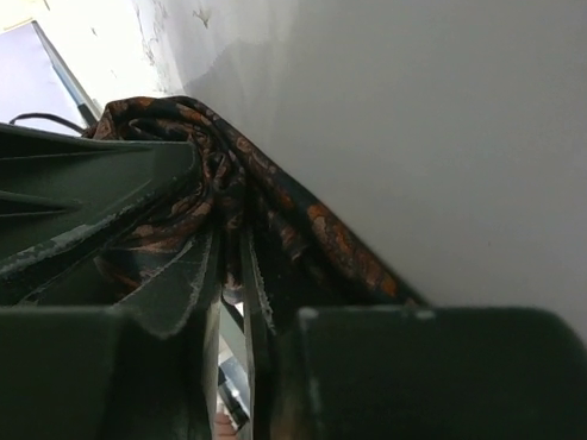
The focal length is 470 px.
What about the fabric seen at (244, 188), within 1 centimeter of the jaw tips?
no
